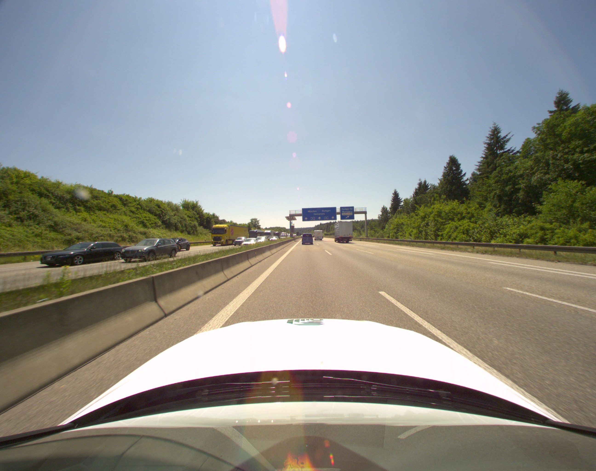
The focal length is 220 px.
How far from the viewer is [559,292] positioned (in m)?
5.37

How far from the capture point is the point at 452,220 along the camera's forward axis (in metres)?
26.9

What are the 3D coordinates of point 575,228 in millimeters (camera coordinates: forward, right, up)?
(14266, 17486, 344)

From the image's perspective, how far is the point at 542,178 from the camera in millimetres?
35610

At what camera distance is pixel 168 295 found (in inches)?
183

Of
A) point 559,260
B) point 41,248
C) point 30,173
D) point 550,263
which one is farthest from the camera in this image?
point 30,173

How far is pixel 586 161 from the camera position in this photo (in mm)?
36237

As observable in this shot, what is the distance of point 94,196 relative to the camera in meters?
33.2

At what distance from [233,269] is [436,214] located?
30.8 metres

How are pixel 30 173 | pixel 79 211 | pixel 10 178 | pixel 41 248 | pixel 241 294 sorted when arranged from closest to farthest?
1. pixel 241 294
2. pixel 41 248
3. pixel 10 178
4. pixel 30 173
5. pixel 79 211

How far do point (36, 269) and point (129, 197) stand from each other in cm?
3529

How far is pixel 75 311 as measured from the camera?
9.20ft

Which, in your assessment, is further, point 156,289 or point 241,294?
point 241,294

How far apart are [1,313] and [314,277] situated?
6663mm

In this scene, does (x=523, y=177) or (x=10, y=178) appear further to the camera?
(x=523, y=177)

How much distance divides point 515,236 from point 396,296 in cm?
1952

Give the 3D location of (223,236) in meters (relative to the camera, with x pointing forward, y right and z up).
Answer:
(40.08, -14.13, -0.47)

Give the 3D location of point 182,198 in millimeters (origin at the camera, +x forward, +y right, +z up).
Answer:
(59609, -31885, 9373)

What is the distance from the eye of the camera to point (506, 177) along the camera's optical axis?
47301mm

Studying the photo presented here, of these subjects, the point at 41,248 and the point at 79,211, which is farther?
the point at 79,211

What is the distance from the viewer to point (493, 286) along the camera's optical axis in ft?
19.9

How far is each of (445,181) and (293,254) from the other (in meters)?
68.2

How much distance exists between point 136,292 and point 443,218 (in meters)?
32.5
